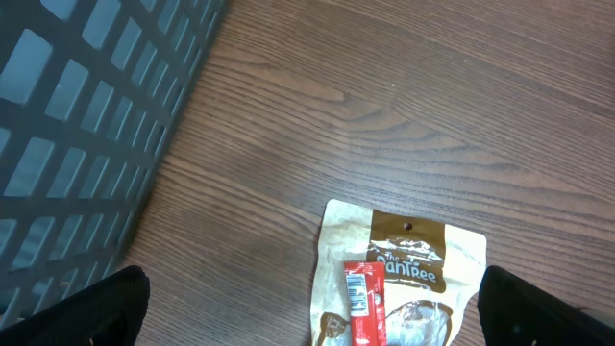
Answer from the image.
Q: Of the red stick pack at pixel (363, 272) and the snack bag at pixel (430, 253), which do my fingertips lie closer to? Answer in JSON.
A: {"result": "red stick pack"}
